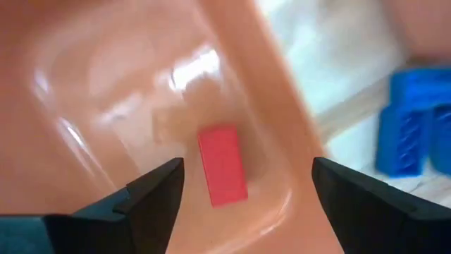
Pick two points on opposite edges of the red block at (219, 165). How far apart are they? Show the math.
Real size ~ 3.0 cm
Edge pixels: (204, 168), (242, 161)
Size in the image = sqrt((242 - 204)**2 + (168 - 161)**2) = 39 px
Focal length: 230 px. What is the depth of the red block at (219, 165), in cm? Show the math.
Distance from the camera = focal length * real size / size in the image = 230 * 3.0 / 39 = 17.7 cm
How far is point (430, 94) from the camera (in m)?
0.202
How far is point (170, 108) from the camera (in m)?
0.197
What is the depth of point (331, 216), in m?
0.091
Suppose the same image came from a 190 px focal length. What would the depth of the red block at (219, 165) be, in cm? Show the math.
Distance from the camera = focal length * real size / size in the image = 190 * 3.0 / 39 = 14.6 cm
